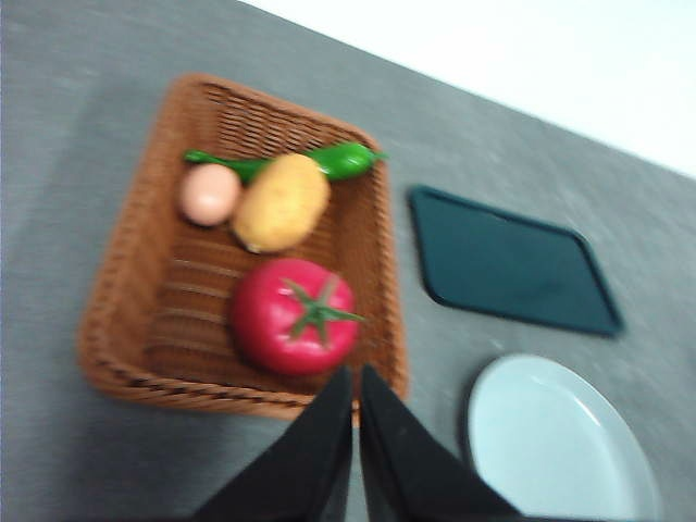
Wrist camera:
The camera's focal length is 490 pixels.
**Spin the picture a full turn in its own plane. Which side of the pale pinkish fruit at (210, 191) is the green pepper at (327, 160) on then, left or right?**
right

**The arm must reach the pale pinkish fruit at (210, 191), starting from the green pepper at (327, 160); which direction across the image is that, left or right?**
left

